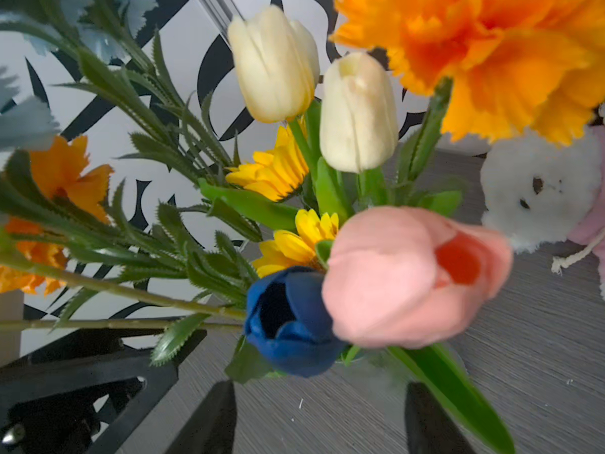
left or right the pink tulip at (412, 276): Right.
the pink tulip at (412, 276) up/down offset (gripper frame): Up 1.8 inches.
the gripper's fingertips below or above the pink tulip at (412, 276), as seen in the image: Below.
